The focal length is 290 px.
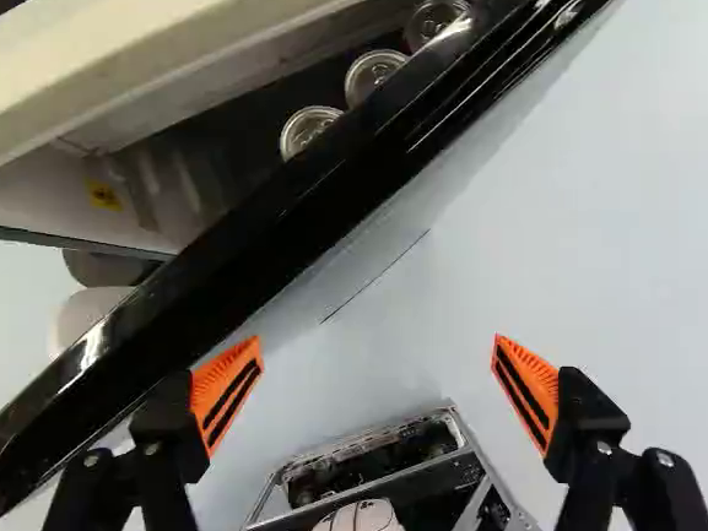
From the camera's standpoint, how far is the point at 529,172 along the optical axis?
91.0cm

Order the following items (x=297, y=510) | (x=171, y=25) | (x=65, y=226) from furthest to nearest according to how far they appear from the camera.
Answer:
(x=297, y=510) > (x=65, y=226) > (x=171, y=25)

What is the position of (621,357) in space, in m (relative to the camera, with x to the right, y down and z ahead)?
(0.829, 0.285, 0.826)

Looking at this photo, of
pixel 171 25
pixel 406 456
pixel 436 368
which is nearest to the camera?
pixel 171 25

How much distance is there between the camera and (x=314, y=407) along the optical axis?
2.893 ft

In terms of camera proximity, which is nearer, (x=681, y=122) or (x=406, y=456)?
(x=406, y=456)

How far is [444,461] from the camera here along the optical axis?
554 mm

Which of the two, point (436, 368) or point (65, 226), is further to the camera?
point (436, 368)

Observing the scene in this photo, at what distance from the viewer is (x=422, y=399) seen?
2.808 ft

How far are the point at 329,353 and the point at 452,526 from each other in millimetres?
522

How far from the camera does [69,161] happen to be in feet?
0.882

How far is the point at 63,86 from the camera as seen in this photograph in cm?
14.2

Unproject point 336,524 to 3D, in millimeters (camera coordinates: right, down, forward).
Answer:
(-29, 443, 474)

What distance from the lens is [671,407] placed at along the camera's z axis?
797 mm

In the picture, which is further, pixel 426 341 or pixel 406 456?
pixel 426 341

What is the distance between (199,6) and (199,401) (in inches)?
6.78

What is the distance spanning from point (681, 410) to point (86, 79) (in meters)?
1.425

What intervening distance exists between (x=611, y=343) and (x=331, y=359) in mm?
868

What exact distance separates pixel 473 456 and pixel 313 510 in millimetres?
338

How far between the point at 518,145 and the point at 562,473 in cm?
104.2

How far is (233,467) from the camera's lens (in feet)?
2.896

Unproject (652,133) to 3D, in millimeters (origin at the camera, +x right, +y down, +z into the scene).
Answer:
(967, -432, 884)

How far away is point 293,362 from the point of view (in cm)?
90.1
